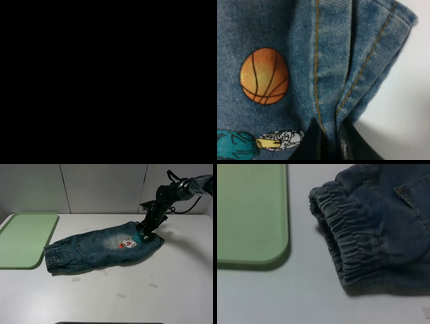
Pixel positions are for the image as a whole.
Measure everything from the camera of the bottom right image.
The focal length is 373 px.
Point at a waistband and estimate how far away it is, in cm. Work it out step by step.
Pixel: (349, 241)
Edges: (335, 181), (357, 284)
Size in the image = √((357 - 335)² + (284 - 181)²) = 105 px
Physical size ≈ 11.5 cm
Distance = focal length · physical size / size in the image = 373 · 11.5 / 105 = 40.9 cm
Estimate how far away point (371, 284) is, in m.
0.384
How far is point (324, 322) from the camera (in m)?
0.375
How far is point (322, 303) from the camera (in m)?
0.388
